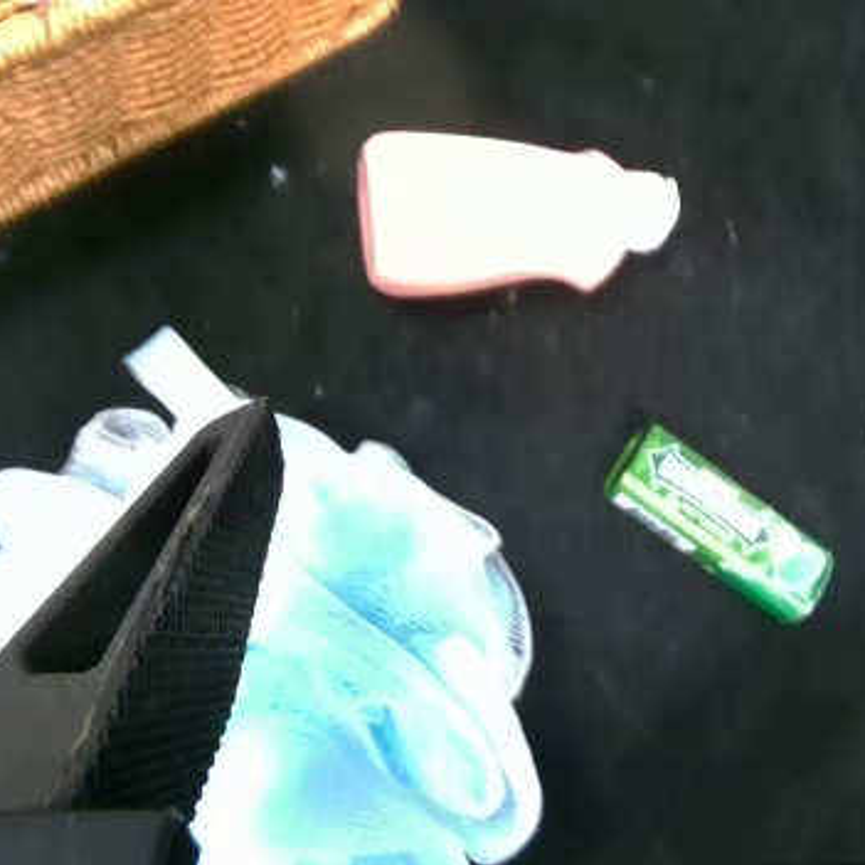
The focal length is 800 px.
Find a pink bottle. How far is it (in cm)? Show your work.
Location: (489, 213)
Opposite edges: (518, 144), (518, 282)
Apparent size = 282 - 144 = 138 px
Real size: about 4.7 cm
Distance from the camera = focal length * real size / apparent size = 800 * 4.7 / 138 = 27.2 cm
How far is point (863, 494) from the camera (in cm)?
30.7
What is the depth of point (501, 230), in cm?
26.4
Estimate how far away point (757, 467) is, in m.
0.30
